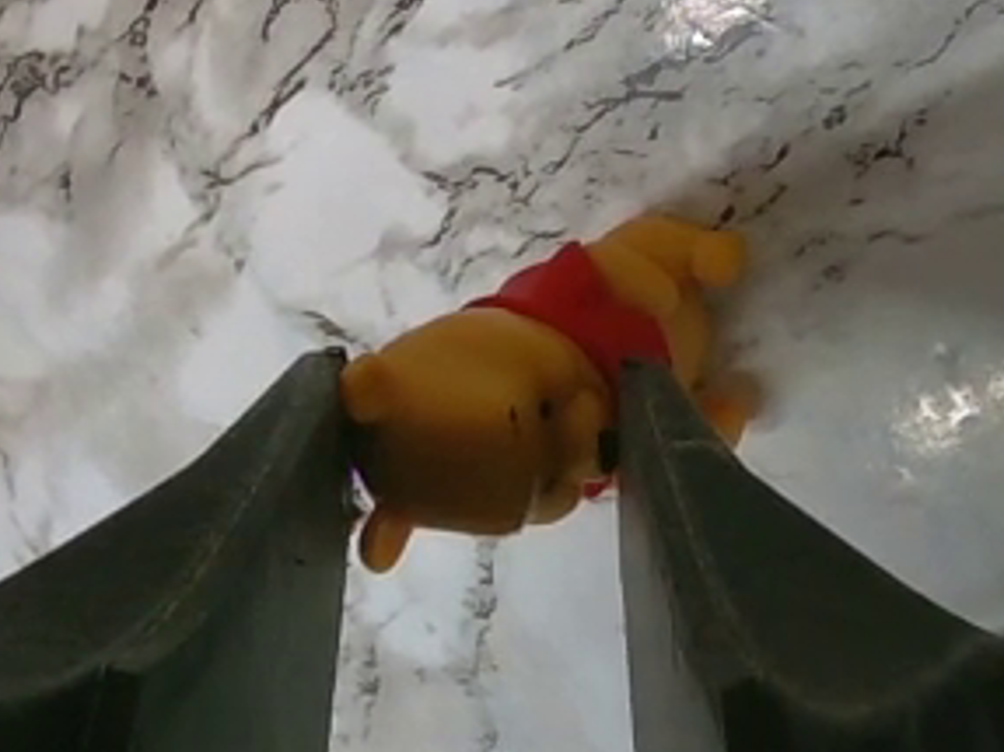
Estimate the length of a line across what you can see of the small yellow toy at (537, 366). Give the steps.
Physical size: about 2.5 cm
Opposite edges: (504, 290), (594, 495)
Size in the image = sqrt((594 - 504)^2 + (495 - 290)^2) = 224 px
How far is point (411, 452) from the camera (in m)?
0.138
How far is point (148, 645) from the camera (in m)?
0.077
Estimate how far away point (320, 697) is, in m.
0.125
